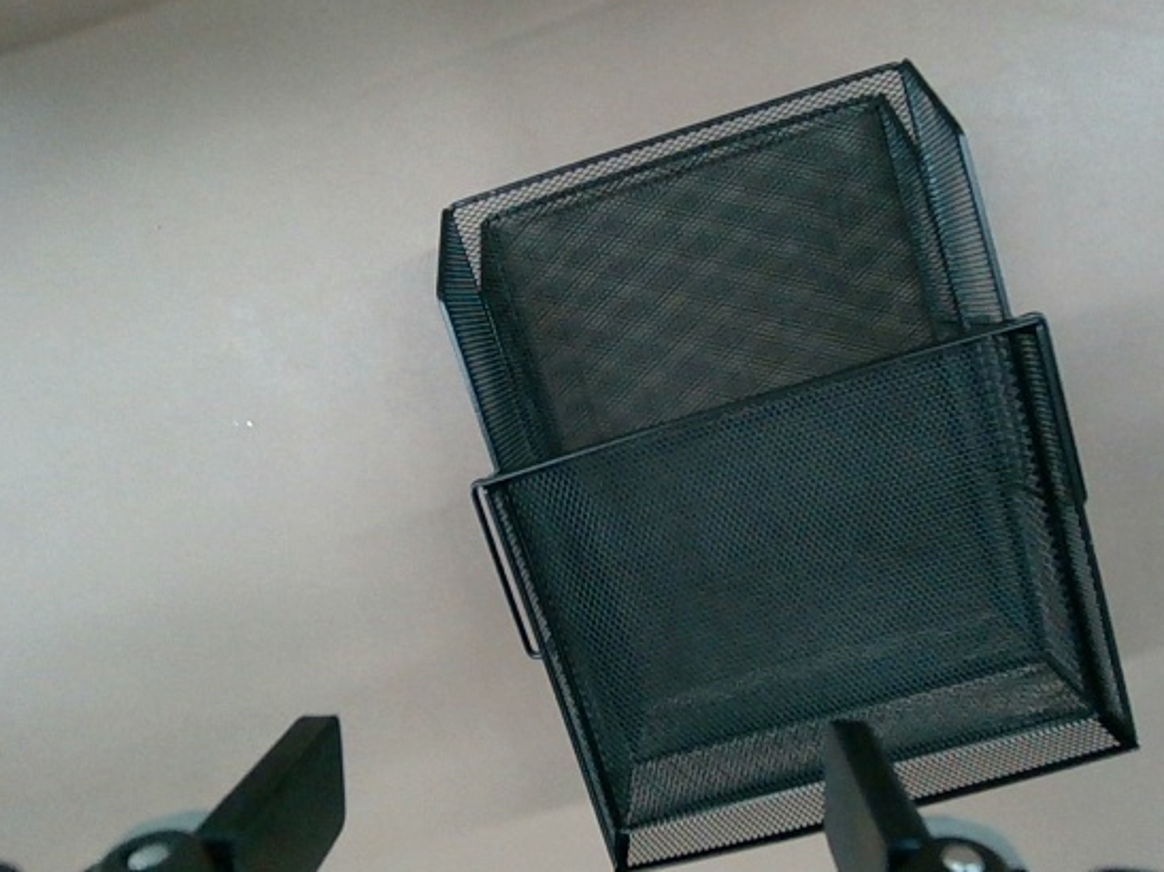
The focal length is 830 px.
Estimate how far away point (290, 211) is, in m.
0.50
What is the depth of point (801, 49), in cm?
47.1
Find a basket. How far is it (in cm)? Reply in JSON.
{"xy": [784, 496], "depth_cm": 50.8}
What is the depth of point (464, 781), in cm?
54.9
